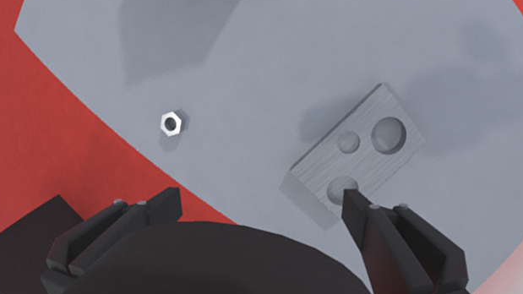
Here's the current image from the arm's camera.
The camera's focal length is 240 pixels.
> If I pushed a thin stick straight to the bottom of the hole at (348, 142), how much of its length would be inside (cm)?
0.7
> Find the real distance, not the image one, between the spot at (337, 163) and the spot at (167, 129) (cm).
19.6
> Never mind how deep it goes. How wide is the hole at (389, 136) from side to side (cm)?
4.2
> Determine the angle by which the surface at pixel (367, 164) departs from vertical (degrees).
90
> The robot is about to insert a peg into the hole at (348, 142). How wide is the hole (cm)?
2.5
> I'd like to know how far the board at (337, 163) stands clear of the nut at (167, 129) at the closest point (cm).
13.3
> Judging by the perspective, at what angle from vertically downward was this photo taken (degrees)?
17
